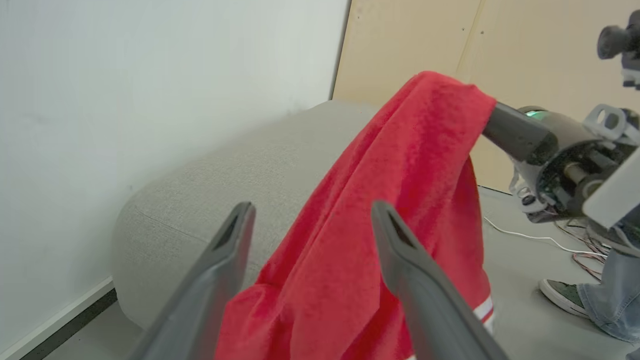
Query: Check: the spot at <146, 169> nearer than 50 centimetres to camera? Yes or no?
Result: no
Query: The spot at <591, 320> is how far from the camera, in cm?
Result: It's about 81.7 centimetres away.
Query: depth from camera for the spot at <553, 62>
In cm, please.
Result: It's about 124.1 centimetres away.
